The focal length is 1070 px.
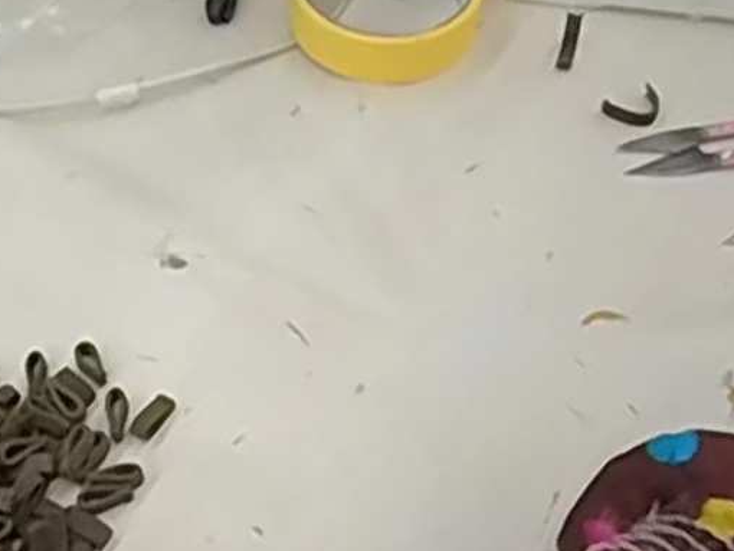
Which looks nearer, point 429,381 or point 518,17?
point 429,381

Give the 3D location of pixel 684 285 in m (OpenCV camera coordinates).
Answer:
(0.116, 0.004, 0.405)

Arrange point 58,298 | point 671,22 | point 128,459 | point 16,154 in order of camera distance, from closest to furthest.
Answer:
point 128,459, point 58,298, point 16,154, point 671,22

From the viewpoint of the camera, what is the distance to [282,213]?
1.407 ft

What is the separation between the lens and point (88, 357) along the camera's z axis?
0.384 metres

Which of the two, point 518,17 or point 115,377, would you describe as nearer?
point 115,377

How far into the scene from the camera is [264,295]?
403 mm

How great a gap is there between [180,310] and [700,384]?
18.8 centimetres

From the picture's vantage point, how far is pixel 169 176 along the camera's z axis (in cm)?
43.6

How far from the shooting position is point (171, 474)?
1.187ft

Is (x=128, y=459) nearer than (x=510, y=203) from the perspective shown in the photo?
Yes

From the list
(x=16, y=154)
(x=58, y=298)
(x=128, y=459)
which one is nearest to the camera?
(x=128, y=459)

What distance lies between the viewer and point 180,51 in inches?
19.15

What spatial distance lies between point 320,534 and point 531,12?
27.1 cm

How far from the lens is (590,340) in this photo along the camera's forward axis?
39.4 centimetres

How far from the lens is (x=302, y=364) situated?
386 mm

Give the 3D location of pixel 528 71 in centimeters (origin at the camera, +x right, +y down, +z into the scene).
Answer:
(7.2, -9.2, 48.5)

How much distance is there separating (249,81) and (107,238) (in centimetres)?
10.7

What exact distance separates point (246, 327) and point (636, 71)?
21.3cm

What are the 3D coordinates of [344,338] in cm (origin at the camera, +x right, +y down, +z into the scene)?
(-0.8, 2.3, 39.3)

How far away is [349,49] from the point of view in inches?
18.49

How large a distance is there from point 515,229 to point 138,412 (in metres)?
0.163
